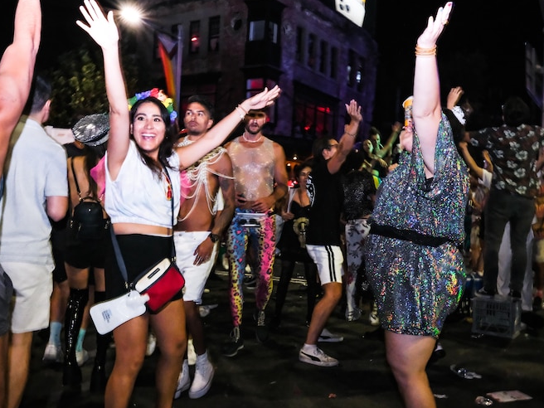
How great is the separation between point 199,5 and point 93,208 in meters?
31.5

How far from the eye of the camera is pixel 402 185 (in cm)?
304

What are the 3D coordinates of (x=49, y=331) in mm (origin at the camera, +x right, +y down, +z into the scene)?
(-2307, 1319, 5823)

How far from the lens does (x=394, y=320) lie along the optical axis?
305 cm

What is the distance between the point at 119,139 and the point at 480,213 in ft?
23.0

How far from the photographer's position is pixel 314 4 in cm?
3497

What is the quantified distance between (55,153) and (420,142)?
2242 mm

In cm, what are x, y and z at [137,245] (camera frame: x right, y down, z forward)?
(-77, 23, 321)

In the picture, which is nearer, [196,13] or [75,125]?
[75,125]

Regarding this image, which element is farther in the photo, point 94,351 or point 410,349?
point 94,351

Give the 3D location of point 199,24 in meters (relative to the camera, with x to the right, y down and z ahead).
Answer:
(-4.30, -10.64, 33.64)

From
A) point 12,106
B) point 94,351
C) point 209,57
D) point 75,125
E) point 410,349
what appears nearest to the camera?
point 12,106

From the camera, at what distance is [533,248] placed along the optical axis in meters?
8.35

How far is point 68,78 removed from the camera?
25.8 metres

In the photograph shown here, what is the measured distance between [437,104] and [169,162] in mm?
1681

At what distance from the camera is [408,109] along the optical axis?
3485 millimetres

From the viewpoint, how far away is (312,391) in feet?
15.1

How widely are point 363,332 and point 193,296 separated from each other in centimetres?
287

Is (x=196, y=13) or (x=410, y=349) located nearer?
(x=410, y=349)

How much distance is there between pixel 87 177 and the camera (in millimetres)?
4621

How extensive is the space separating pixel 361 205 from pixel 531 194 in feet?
6.35

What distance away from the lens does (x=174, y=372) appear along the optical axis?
343cm

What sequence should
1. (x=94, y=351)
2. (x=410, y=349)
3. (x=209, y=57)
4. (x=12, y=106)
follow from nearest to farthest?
(x=12, y=106)
(x=410, y=349)
(x=94, y=351)
(x=209, y=57)
